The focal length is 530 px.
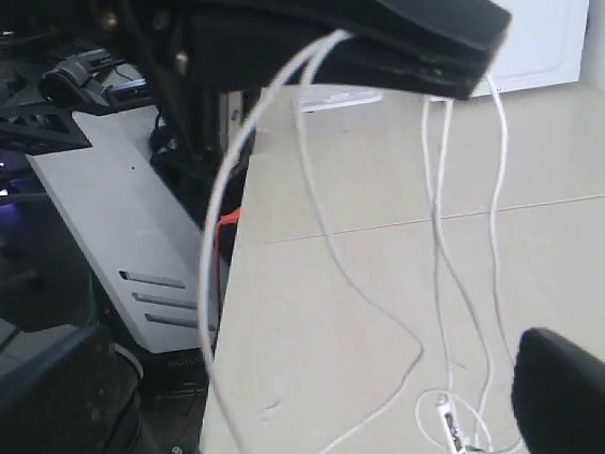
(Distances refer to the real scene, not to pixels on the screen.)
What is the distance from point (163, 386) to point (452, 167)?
110.1cm

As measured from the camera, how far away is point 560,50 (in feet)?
3.27

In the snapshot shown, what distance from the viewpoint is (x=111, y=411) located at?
118mm

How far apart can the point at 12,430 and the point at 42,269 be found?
223.3 centimetres

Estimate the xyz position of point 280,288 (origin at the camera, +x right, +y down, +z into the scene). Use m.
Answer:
(-0.029, 0.082, 0.707)

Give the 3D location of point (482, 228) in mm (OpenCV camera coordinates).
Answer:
(251, 1, 734)

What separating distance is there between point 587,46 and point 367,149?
19.24 inches

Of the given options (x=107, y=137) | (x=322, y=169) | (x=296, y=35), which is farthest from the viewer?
(x=107, y=137)

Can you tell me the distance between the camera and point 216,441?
21.21 inches

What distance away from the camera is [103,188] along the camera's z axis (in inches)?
50.17

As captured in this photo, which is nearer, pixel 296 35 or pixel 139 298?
pixel 296 35

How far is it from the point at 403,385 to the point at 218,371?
0.21 m

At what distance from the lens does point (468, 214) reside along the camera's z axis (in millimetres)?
764

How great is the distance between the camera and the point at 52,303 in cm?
190.1

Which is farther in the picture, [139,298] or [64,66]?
[139,298]

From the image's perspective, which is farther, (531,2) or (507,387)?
(531,2)

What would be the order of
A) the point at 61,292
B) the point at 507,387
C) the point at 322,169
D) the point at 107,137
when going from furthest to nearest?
the point at 61,292 → the point at 107,137 → the point at 322,169 → the point at 507,387

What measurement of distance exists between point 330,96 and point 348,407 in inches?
26.87

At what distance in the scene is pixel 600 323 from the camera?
572 mm

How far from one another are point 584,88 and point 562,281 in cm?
56.5

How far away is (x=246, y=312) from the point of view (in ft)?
2.23

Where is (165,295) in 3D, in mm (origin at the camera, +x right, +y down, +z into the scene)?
(-367, 184, 1435)

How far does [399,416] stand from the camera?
527 mm
